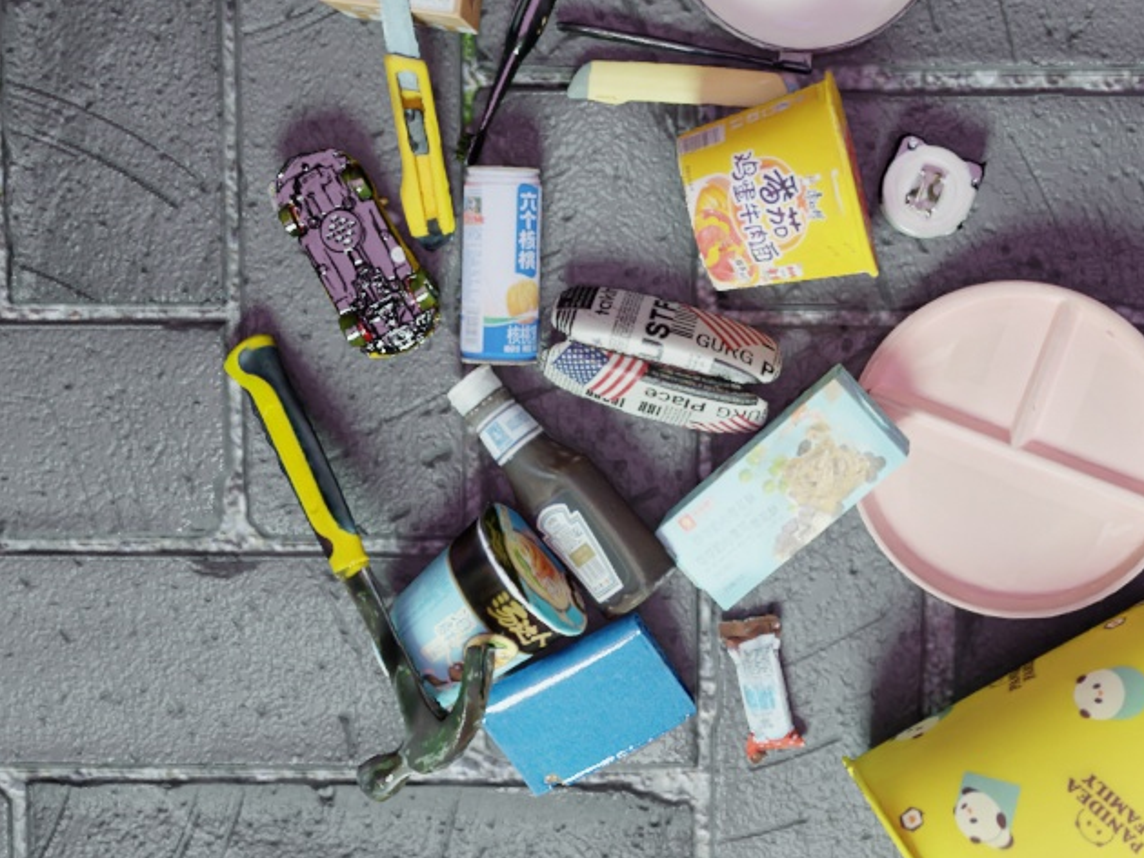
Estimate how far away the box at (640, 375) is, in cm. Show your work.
Edge pixels: (541, 354), (768, 415)
True span parallel to the image plane ≈ 16.3 cm
Apparent span = sqrt((768 - 541)^2 + (415 - 354)^2) = 235 px
Focal length ≈ 1670 px
Distance from the camera = focal length * true span / apparent span = 1670 * 16.3 / 235 = 115.8 cm
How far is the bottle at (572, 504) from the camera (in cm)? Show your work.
Edge pixels: (465, 376), (648, 598)
True span parallel to the image plane ≈ 19.9 cm
Apparent span = sqrt((648 - 465)^2 + (598 - 376)^2) = 288 px
Distance from the camera = focal length * true span / apparent span = 1670 * 19.9 / 288 = 115.4 cm
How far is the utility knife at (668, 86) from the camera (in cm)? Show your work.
Edge pixels: (569, 82), (796, 86)
True span parallel to the image plane ≈ 15.7 cm
Apparent span = sqrt((796 - 569)^2 + (86 - 82)^2) = 227 px
Distance from the camera = focal length * true span / apparent span = 1670 * 15.7 / 227 = 115.5 cm
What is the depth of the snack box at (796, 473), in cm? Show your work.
Edge pixels: (683, 574), (877, 406)
True span parallel to the image plane ≈ 17.6 cm
Apparent span = sqrt((877 - 683)^2 + (574 - 406)^2) = 257 px
Distance from the camera = focal length * true span / apparent span = 1670 * 17.6 / 257 = 114.4 cm
